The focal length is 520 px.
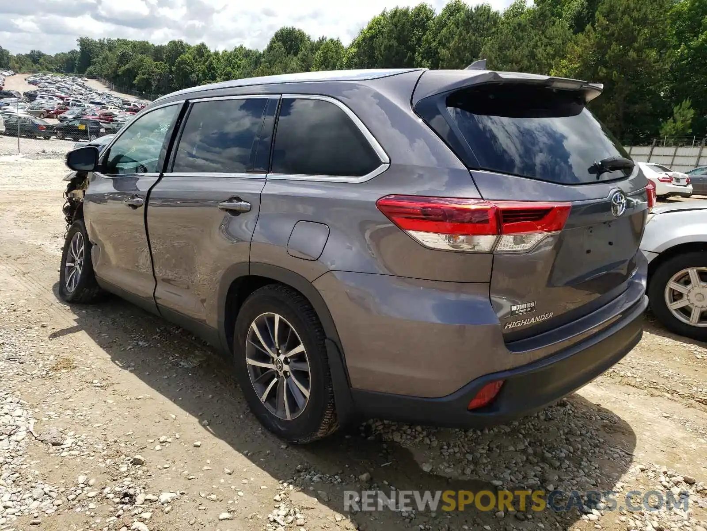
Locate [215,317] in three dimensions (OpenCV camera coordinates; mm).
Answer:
(-823, 310, 3135)

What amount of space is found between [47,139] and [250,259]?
3365 cm

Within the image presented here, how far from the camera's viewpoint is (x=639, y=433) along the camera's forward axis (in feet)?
10.1

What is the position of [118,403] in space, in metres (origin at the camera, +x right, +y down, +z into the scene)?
(-1.45, 0.85, 3.23)

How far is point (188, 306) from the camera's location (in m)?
3.35

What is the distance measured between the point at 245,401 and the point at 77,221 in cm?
275

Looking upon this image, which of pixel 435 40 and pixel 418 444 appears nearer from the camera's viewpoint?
pixel 418 444

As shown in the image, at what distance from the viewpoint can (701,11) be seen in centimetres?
4656

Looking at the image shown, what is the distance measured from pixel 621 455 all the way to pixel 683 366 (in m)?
1.60

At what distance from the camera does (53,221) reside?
878 cm

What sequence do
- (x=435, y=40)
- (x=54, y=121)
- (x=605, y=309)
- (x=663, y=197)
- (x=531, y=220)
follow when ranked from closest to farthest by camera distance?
1. (x=531, y=220)
2. (x=605, y=309)
3. (x=663, y=197)
4. (x=54, y=121)
5. (x=435, y=40)

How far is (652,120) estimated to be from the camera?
135 feet

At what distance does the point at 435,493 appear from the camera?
251 cm

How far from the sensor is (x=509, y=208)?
2.03 meters

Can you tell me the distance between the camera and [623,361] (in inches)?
160

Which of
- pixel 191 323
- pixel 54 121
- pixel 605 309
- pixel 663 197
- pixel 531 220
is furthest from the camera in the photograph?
pixel 54 121

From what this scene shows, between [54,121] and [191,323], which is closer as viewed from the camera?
[191,323]

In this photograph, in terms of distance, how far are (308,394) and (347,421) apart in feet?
0.82

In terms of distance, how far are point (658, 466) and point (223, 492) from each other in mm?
2240

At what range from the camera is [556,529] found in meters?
2.30

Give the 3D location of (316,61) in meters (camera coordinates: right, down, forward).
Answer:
(-5.24, -28.94, 74.44)

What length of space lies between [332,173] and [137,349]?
8.04ft

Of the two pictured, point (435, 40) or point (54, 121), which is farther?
point (435, 40)
